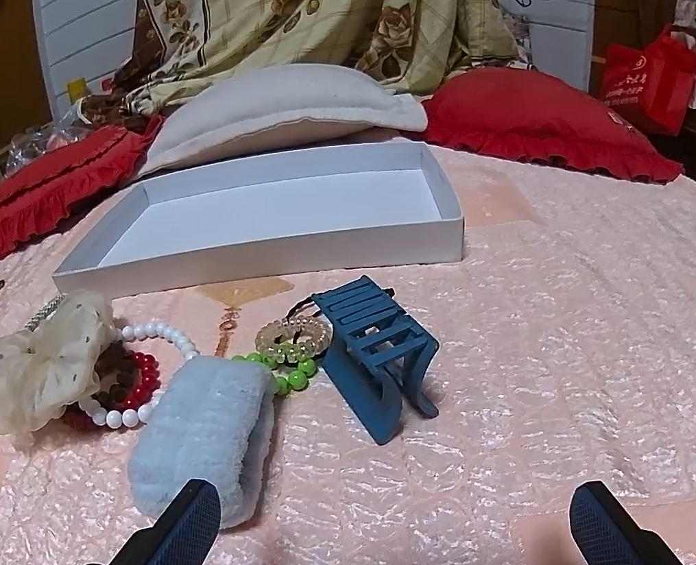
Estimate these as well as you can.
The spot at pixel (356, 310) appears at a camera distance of 18 cm.
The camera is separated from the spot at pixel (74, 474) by 17 cm.
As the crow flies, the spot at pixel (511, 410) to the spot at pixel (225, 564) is 14 cm.
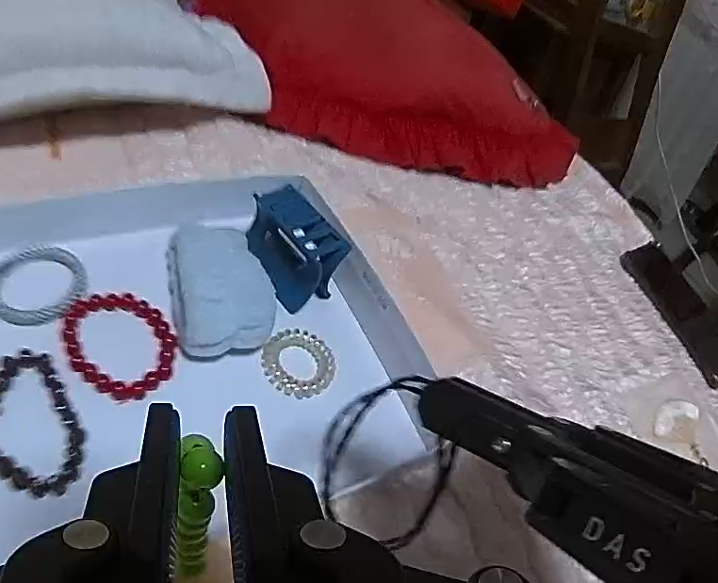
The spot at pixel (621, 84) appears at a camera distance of 130 cm.
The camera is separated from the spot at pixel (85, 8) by 35 cm.
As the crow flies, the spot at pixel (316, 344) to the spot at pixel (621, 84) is 131 cm.
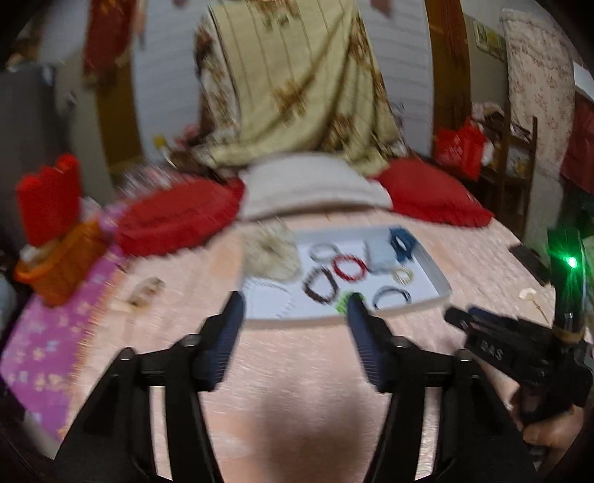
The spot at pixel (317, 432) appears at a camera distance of 18 cm.
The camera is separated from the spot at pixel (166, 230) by 45 cm.
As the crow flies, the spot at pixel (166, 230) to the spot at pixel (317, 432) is 47 cm.
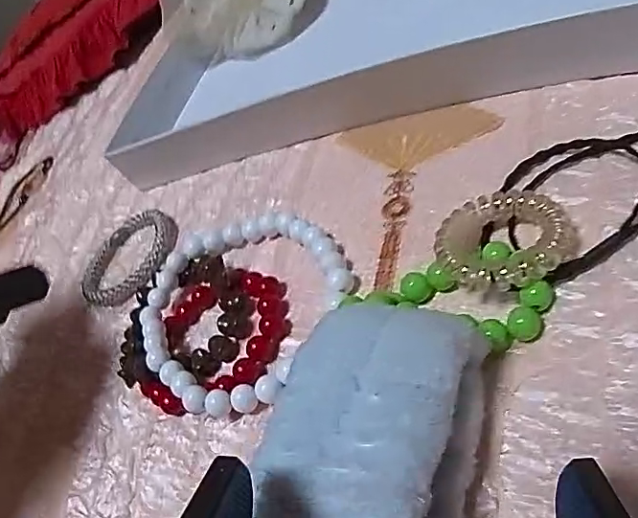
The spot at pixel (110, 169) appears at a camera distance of 38 cm.
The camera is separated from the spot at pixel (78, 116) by 51 cm.
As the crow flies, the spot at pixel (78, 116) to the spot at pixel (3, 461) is 34 cm.
